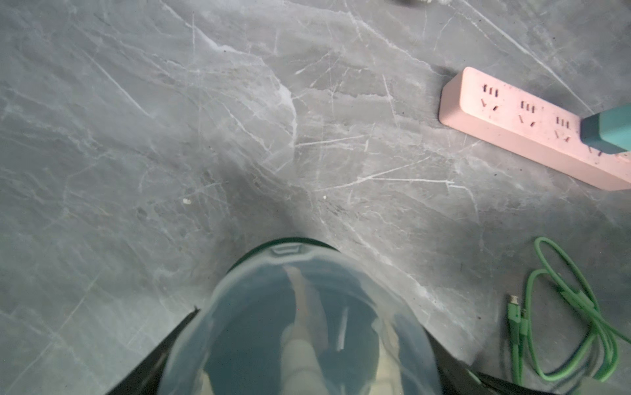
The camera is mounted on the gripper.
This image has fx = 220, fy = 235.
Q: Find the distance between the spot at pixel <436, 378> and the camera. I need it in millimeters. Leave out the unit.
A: 65
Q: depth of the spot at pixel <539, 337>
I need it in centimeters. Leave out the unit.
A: 21.3
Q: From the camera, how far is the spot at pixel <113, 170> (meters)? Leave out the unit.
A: 0.159
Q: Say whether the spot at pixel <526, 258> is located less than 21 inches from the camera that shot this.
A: Yep
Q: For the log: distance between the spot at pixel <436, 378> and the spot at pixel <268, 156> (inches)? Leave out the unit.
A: 6.3
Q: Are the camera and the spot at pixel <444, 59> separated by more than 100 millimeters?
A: Yep
